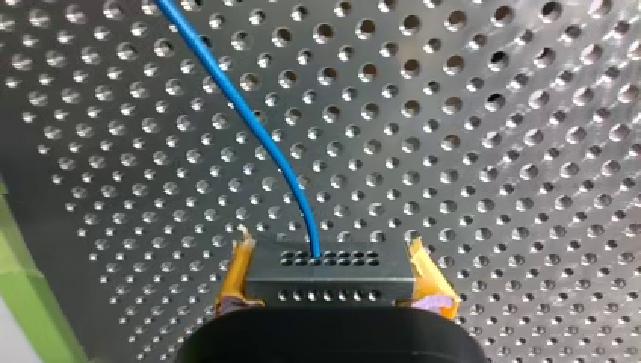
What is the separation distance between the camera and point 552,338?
30.3cm

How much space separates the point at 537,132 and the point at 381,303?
6.52 inches

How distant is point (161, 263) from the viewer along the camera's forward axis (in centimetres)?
30.6

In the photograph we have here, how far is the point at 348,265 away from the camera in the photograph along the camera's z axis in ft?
0.380

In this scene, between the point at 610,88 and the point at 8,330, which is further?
the point at 8,330

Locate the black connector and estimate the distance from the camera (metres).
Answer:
(333, 274), 0.112 metres

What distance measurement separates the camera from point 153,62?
232 mm

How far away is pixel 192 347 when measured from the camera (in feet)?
0.265

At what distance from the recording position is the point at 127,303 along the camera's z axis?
33.0cm

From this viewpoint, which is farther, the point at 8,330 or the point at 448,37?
the point at 8,330

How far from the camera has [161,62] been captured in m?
0.231

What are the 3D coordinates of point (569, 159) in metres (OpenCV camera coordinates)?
(0.127, -0.018, 0.235)

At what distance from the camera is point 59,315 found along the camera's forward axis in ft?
1.140

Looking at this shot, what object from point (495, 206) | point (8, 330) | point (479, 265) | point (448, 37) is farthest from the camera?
point (8, 330)

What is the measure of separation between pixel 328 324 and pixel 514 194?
7.86 inches

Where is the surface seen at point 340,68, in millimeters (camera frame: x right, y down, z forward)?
(9, -61, 223)

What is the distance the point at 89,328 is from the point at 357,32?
11.74 inches

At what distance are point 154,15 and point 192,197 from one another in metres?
0.103
